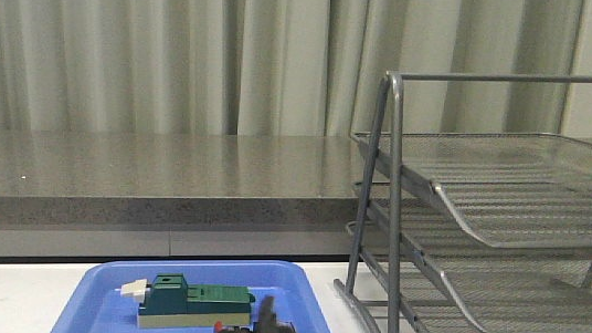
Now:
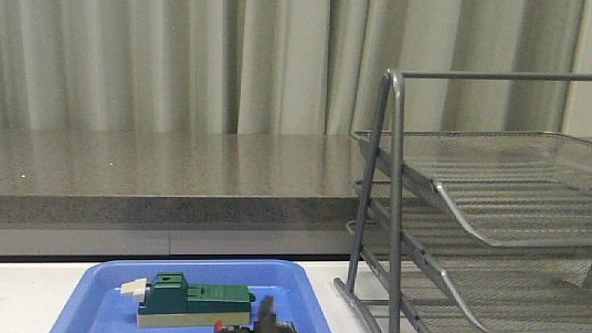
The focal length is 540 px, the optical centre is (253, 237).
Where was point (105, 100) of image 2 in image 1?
[105, 101]
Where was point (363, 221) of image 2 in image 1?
[363, 222]
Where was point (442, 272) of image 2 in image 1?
[441, 273]
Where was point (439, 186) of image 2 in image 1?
[437, 187]
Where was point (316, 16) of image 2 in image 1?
[316, 17]
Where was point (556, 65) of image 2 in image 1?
[555, 67]
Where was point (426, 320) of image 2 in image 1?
[425, 320]
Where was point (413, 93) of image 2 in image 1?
[412, 95]
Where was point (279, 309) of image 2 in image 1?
[279, 309]
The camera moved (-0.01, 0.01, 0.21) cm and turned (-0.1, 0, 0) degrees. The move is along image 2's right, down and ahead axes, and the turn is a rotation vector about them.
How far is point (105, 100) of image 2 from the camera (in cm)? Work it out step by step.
Match in image 1: (105, 101)
Lens distortion: small
With the camera's turn undone = (105, 101) rotated by (0.1, 0, 0) degrees = (105, 100)
Disparity in x = 105 - 105 = 0 px, too small to triangulate
Estimated depth ≈ 124.5 cm
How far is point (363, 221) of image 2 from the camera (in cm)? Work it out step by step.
Match in image 1: (363, 222)
Lens distortion: small
With the camera's turn undone = (363, 222) rotated by (0.1, 0, 0) degrees = (363, 221)
Disparity in x = 363 - 363 = 0 px, too small to triangulate
Estimated depth ≈ 59.2 cm
